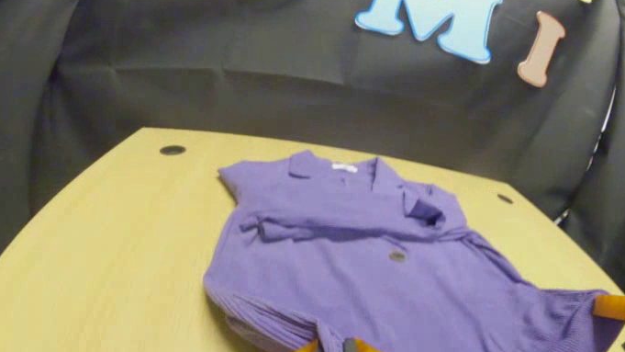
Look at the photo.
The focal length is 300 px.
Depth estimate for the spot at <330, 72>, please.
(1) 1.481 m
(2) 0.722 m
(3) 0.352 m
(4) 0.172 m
2
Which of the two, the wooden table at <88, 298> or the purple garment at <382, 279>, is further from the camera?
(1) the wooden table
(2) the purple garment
2
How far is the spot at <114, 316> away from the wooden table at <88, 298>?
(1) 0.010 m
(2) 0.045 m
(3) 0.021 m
2
